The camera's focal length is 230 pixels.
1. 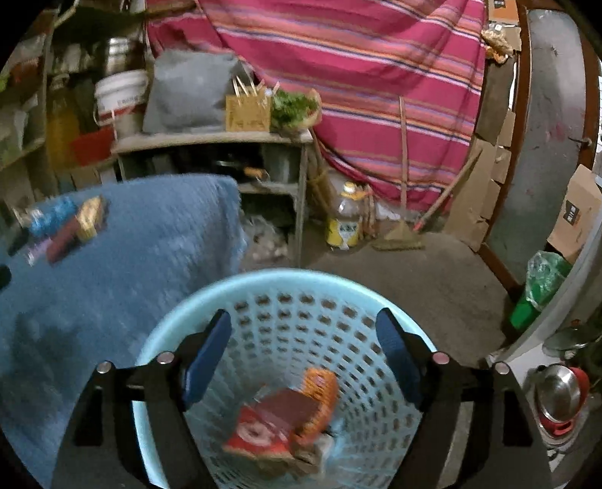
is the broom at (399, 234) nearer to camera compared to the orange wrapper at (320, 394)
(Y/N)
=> N
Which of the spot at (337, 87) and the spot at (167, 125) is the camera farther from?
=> The spot at (337, 87) is further.
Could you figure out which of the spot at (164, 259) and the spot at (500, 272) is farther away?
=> That would be the spot at (500, 272).
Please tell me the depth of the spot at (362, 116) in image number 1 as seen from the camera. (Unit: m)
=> About 1.020 meters.
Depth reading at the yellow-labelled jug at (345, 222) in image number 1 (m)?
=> 1.033 meters, roughly.
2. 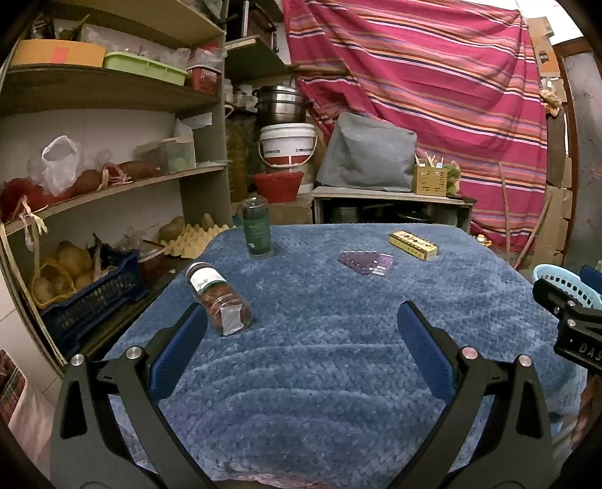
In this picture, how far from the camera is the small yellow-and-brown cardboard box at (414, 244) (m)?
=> Roughly 0.476 meters from the viewpoint.
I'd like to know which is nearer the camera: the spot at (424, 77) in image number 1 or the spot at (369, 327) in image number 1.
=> The spot at (369, 327) in image number 1 is the nearer one.
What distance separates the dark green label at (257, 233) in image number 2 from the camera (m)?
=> Roughly 0.470 meters from the viewpoint.
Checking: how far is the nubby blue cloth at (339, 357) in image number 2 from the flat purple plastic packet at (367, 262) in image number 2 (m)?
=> roughly 0.242 meters
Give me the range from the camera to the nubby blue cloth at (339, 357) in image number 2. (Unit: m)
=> Roughly 0.232 meters.
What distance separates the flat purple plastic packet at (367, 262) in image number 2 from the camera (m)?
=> Depth: 0.441 meters.
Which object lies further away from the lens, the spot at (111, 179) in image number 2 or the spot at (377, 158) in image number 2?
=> The farther one is the spot at (377, 158) in image number 2.
